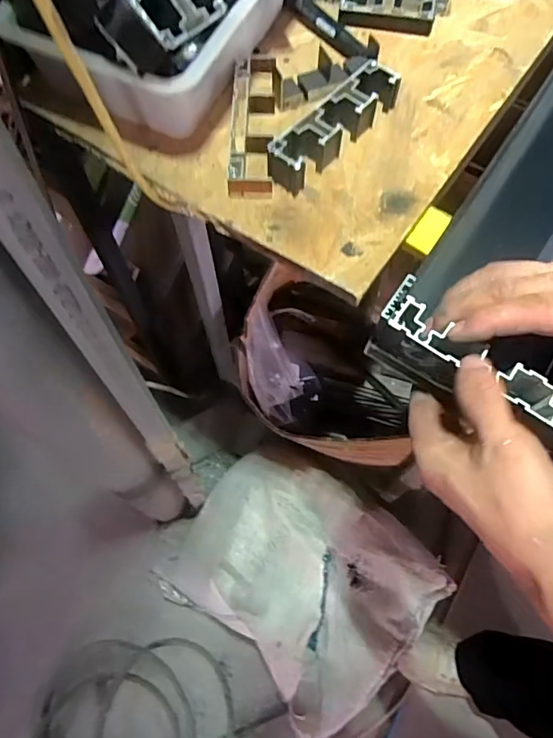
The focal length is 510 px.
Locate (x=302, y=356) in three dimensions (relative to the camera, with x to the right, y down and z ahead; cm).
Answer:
(5.1, -2.5, 99.8)

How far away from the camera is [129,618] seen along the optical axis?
3.681 feet

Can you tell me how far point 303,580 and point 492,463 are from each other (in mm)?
733

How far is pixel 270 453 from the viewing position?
1.06m

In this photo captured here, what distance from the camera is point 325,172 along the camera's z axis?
0.42m

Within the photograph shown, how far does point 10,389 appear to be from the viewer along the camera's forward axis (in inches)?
16.59

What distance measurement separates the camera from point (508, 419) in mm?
276

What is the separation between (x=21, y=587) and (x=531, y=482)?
120.2 centimetres

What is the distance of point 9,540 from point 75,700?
0.38 metres

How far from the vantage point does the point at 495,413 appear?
276mm

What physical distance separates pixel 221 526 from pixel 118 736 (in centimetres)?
49.2

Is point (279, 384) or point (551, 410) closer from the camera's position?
point (551, 410)

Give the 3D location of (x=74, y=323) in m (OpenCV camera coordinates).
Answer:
(-0.153, -0.035, 0.385)

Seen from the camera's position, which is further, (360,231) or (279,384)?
(279,384)

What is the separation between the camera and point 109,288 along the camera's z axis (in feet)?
3.08

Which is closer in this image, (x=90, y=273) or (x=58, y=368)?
(x=58, y=368)

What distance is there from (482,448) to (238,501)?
0.78 meters

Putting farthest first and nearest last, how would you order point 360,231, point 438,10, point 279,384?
point 279,384
point 438,10
point 360,231

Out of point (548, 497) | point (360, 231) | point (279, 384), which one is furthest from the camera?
point (279, 384)

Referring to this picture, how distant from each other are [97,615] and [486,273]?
112.7 cm

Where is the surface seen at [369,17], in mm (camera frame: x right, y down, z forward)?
(89, -337, 486)

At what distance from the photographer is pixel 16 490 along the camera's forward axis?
121.3 cm

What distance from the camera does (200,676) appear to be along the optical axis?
109.7 centimetres
